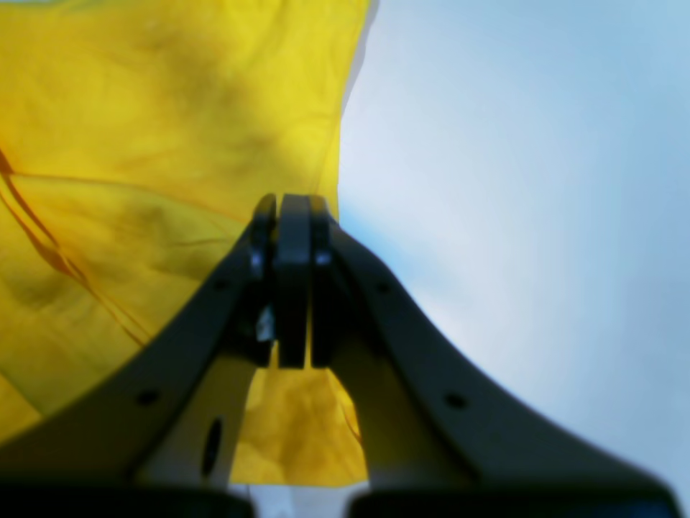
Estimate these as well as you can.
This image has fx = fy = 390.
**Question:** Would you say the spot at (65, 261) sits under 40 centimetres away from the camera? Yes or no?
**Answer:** yes

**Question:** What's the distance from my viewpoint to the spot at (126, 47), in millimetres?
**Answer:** 168 millimetres

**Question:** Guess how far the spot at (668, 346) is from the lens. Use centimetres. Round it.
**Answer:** 19 centimetres

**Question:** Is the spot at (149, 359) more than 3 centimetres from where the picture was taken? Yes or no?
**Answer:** yes

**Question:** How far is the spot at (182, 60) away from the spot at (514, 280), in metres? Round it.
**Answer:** 0.18 metres

